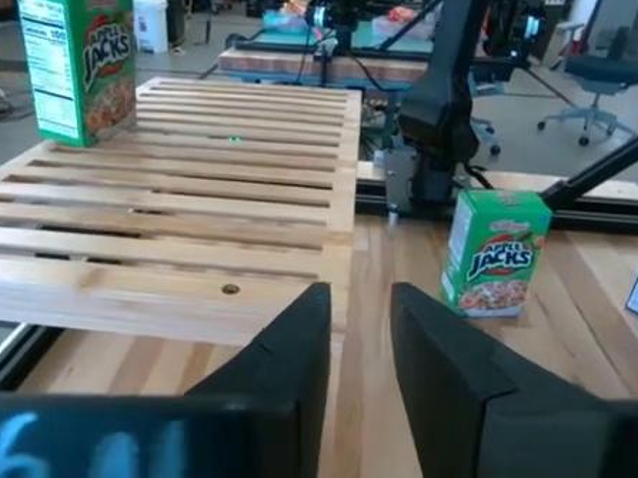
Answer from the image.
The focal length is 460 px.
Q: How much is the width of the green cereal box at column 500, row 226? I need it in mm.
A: Roughly 82 millimeters.
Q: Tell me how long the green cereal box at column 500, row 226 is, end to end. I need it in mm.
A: 127 millimeters, roughly.
